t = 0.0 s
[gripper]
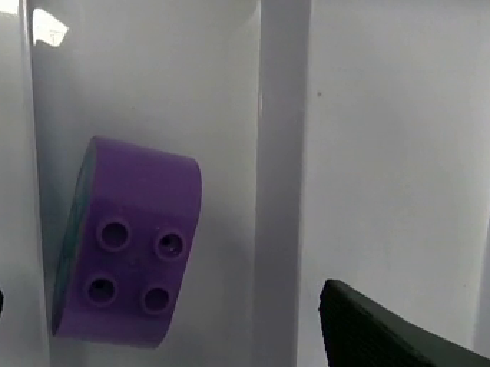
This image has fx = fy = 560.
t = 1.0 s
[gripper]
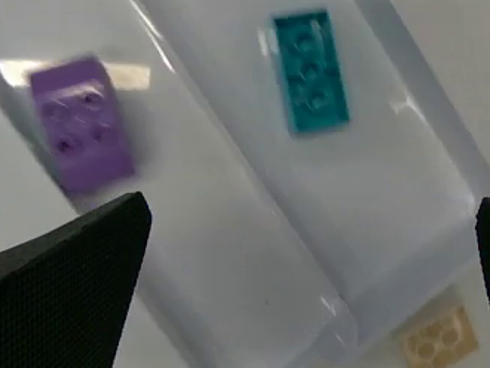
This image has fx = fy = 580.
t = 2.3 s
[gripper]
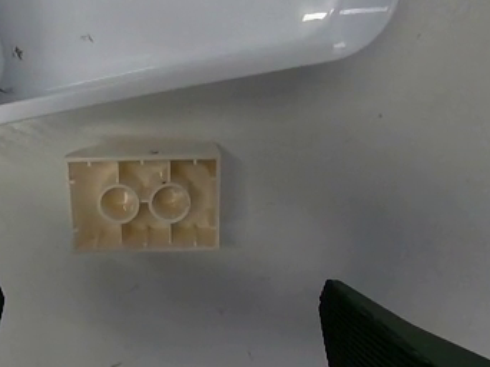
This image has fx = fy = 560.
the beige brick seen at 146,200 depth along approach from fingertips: 0.04 metres
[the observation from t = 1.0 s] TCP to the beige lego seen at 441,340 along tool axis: 0.05 metres
